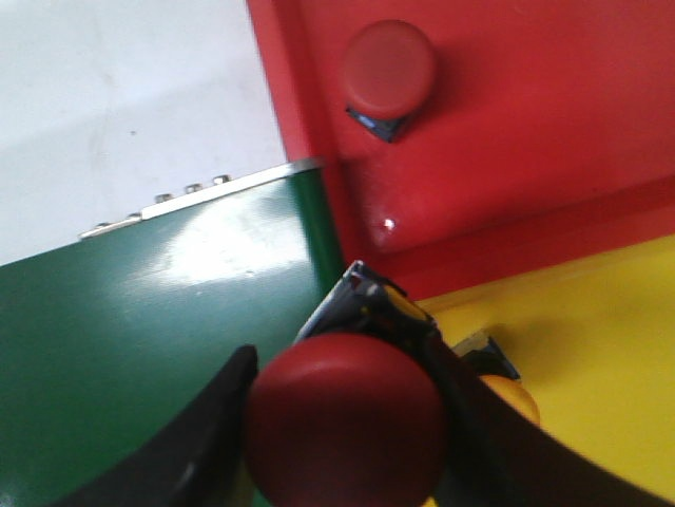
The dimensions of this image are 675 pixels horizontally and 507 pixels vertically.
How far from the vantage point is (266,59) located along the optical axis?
25.6cm

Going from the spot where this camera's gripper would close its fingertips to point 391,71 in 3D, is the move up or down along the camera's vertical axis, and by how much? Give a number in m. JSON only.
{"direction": "up", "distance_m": 0.099}

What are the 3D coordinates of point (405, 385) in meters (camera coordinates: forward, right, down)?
(0.090, 0.012, 0.025)

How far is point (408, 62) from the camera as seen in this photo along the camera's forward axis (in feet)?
0.676

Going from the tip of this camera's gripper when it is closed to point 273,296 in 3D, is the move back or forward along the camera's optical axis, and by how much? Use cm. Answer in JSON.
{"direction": "forward", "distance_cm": 10.6}

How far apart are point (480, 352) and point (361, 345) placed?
0.180 metres

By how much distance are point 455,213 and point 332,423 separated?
0.206 metres

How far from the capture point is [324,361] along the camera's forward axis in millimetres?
90

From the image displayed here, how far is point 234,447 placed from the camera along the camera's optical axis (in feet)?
0.279

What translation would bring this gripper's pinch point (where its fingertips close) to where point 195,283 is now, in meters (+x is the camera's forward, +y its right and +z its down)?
(0.110, -0.064, -0.014)

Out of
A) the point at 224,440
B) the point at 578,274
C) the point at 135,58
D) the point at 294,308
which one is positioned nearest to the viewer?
the point at 224,440

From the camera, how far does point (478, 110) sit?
275mm

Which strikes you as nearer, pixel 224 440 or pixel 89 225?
pixel 224 440

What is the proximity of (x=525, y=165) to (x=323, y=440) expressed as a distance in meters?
0.223

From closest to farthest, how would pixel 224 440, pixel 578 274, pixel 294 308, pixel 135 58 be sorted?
pixel 224 440 < pixel 294 308 < pixel 578 274 < pixel 135 58

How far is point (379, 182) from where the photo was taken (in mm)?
281

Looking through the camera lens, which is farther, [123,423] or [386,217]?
[386,217]

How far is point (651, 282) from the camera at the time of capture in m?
0.268

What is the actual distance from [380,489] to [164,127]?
0.257 metres

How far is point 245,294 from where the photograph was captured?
0.737ft

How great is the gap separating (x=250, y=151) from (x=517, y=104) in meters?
0.145

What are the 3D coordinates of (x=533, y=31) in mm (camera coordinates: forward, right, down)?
(270, 102, -108)

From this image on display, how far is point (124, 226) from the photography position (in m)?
0.230

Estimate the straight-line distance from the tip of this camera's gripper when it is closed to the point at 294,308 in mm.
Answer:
107

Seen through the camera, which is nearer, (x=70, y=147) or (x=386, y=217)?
(x=386, y=217)

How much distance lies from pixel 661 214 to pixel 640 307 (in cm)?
5.8

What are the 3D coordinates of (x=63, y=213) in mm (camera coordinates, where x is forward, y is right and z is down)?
(306, -158, -16)
